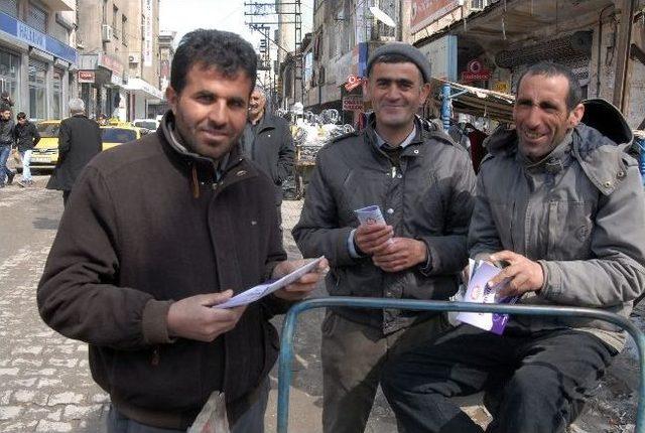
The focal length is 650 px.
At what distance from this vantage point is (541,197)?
2.60 m

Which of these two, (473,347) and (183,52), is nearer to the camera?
(183,52)

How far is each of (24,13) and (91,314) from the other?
27.6 m

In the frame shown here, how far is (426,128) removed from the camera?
10.00 feet

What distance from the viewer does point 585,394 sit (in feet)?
7.71

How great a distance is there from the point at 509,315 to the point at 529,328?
0.09 m

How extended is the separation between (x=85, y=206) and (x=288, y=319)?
0.84 meters

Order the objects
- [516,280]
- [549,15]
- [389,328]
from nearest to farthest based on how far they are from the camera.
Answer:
[516,280], [389,328], [549,15]

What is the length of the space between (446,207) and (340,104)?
104 feet

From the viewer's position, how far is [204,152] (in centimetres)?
192

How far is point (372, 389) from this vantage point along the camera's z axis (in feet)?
9.80

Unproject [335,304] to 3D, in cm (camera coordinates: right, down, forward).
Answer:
(5, 32, 238)

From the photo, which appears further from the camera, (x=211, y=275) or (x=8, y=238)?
(x=8, y=238)

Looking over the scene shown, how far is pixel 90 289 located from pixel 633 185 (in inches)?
78.5

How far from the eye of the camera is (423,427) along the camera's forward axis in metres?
2.46

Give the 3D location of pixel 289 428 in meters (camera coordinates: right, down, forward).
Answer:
(-0.21, 1.34, 4.08)

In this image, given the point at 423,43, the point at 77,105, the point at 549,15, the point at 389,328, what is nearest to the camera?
the point at 389,328

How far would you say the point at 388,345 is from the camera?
2918 millimetres

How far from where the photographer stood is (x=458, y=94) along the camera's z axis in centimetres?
726

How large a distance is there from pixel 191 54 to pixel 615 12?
30.5 ft

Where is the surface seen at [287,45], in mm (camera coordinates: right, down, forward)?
(-4296, -21109, 79875)

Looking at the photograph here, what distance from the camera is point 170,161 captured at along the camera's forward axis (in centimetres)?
193
